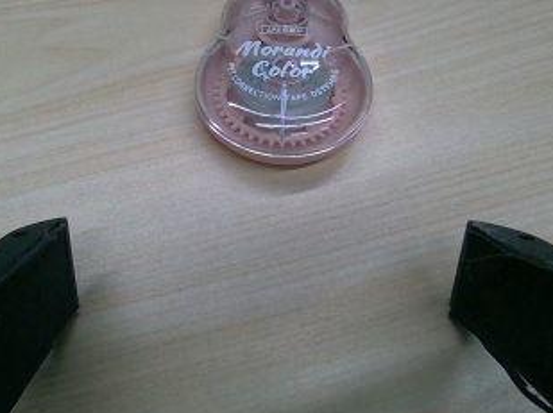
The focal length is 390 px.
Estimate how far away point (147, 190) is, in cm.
11.2
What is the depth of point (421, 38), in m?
0.139
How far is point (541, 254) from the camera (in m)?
0.067
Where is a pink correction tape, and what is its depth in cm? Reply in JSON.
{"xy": [283, 84], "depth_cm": 10.7}
